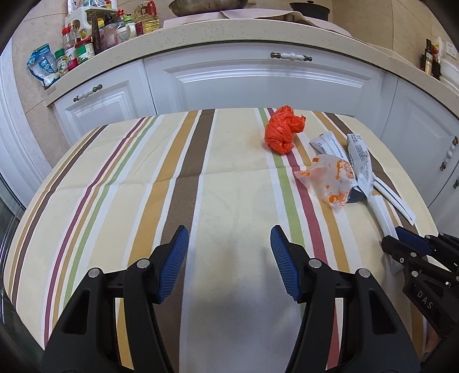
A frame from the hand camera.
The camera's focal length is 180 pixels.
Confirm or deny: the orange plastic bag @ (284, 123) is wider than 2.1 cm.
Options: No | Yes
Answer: Yes
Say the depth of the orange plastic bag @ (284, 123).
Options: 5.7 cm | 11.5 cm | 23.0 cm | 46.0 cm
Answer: 23.0 cm
